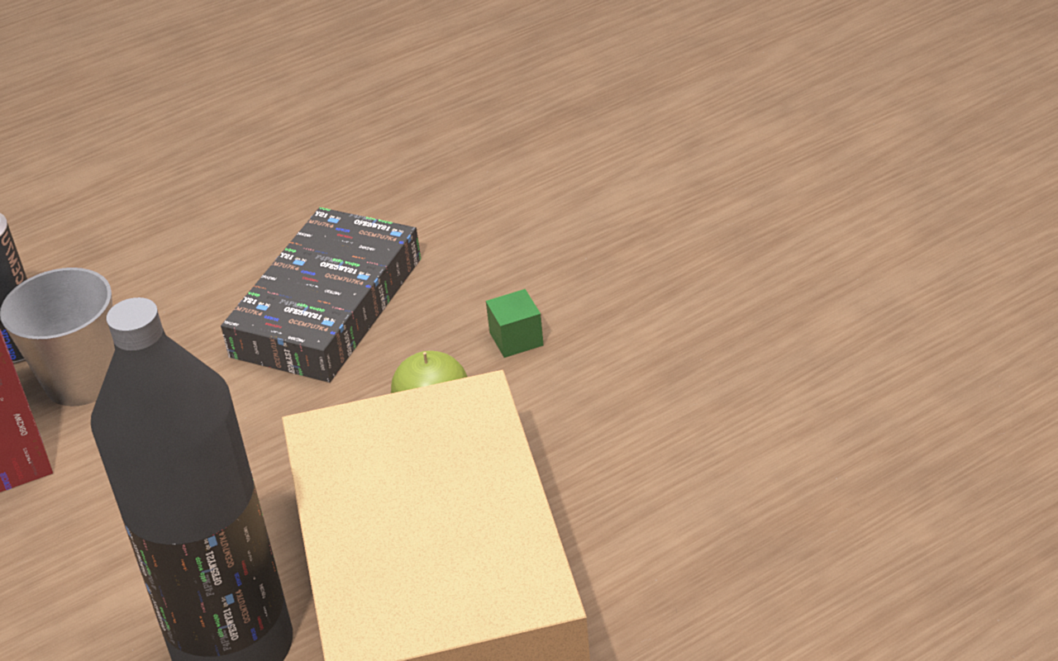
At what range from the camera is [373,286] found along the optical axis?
4.661 feet

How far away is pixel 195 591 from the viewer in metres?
1.080

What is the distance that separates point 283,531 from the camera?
126.2cm

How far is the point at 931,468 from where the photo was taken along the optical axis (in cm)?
126.1

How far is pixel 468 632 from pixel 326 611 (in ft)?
0.321

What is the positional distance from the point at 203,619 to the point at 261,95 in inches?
30.43

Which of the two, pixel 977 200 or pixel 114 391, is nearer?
pixel 114 391

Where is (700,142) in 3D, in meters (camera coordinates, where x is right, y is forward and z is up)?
(0.167, 1.608, 0.183)

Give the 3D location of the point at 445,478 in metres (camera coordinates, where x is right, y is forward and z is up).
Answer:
(-0.060, 1.178, -0.106)

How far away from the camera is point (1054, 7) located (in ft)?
5.727

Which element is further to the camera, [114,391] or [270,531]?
[270,531]

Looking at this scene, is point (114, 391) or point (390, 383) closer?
point (114, 391)

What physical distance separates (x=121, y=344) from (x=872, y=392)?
2.058 feet

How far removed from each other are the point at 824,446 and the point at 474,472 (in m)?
0.290

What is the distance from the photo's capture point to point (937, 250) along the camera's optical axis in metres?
1.457

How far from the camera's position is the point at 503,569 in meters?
1.110

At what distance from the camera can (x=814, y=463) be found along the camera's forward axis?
1274 millimetres
